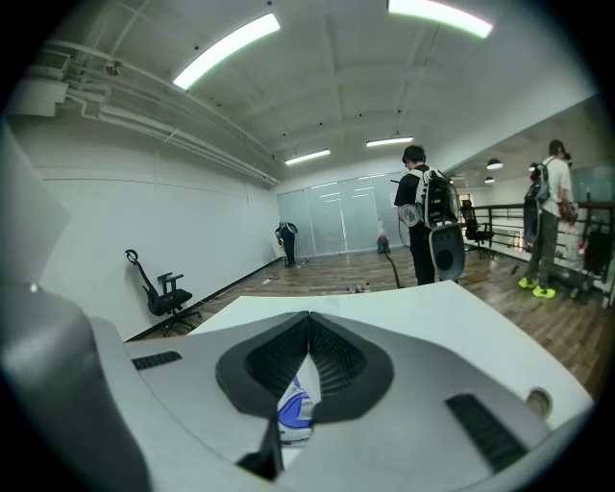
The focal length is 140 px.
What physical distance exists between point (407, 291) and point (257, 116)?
3.998 m

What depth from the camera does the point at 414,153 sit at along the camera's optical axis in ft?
3.165

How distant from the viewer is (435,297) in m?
0.352

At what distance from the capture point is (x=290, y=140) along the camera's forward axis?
3.495m

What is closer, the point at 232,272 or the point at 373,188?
the point at 232,272

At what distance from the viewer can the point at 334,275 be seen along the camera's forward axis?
9.106 feet

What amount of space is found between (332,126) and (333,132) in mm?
165

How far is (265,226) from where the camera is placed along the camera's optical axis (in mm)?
4327

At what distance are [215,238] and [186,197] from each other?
968 millimetres

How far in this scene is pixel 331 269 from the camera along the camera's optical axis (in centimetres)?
318.8

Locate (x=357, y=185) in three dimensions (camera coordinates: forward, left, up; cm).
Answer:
(418.0, -149.8, 179.3)

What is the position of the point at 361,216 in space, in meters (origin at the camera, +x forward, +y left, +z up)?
(4.265, -1.607, 0.840)

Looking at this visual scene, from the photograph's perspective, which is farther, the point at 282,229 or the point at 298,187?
the point at 298,187

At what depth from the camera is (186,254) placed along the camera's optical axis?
2.031 metres

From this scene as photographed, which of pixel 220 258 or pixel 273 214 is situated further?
pixel 273 214

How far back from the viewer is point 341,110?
8.726 feet

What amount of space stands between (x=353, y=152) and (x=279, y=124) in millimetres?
2396

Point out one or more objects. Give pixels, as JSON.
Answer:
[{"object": "wet wipe pack", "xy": [295, 411]}]
